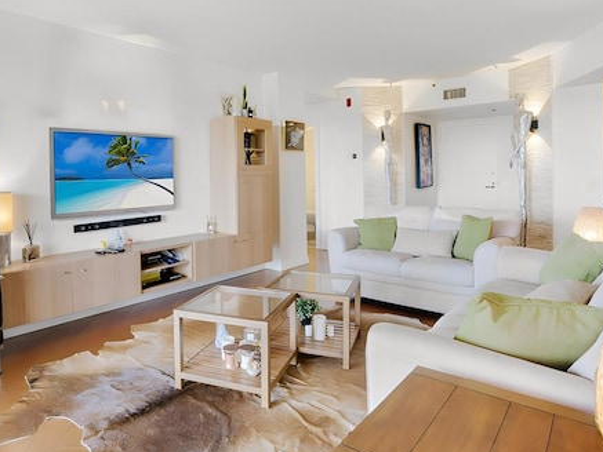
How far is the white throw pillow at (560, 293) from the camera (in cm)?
184.5
